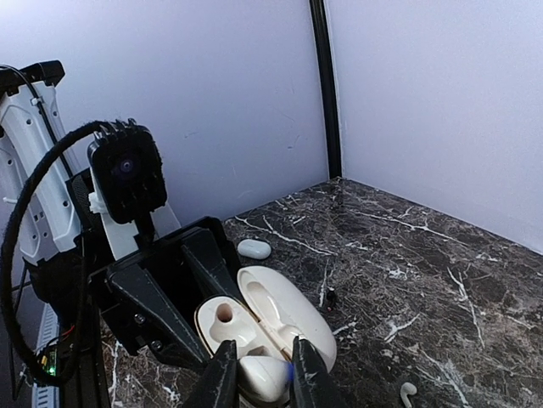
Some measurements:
> How far do I shift left or right to line up with the charging case at (280, 314)? Answer in a sentence.
Relative to the jaws, the side-to-side position of the charging case at (280, 314) is 0.006 m to the right.
> How far is it, along the gripper's heading, from the fingertips to the charging case at (280, 314)? Answer in a sentence.
The axial distance from the jaws to the charging case at (280, 314) is 0.013 m.
> For the gripper to line up with the charging case at (280, 314), what vertical move in the gripper's frame is needed? Answer in a sentence.
In the eye-in-hand camera, the up/down gap between the gripper's aim and the charging case at (280, 314) is 0.006 m up.
> Depth of the earbud at (266, 376) from the viewer? Answer in a sentence.
Seen from the camera, the earbud at (266, 376) lies at a depth of 0.076 m.
